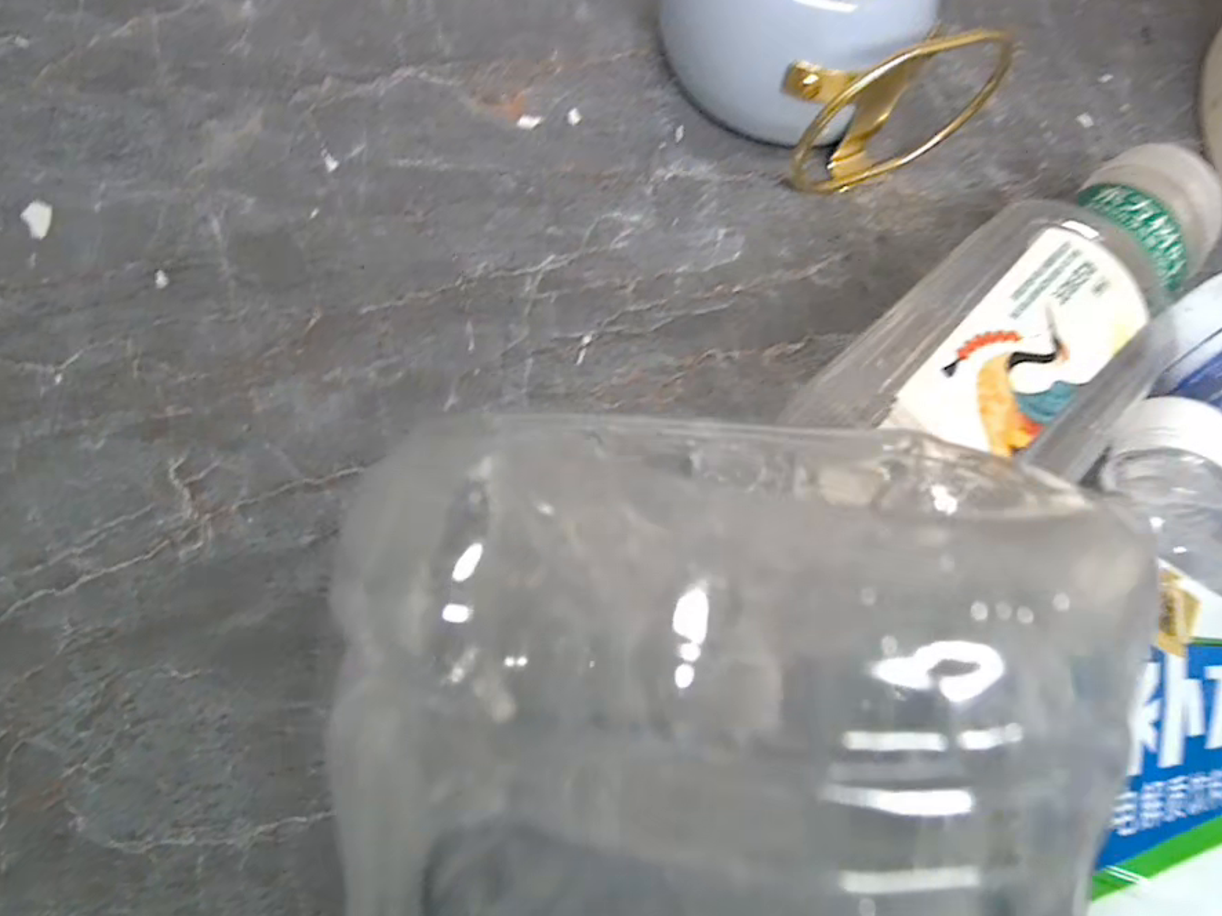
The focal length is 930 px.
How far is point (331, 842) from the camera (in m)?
0.192
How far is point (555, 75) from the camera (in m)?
0.294
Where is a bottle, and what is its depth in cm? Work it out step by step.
Pixel: (979, 356)
Edges: (955, 249), (1081, 388)
Size in the image = √((1081 - 955)² + (388 - 249)²) = 188 px
True size ≈ 4.3 cm
Depth = focal length × true size / size in the image = 930 × 4.3 / 188 = 21.3 cm
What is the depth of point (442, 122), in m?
0.277
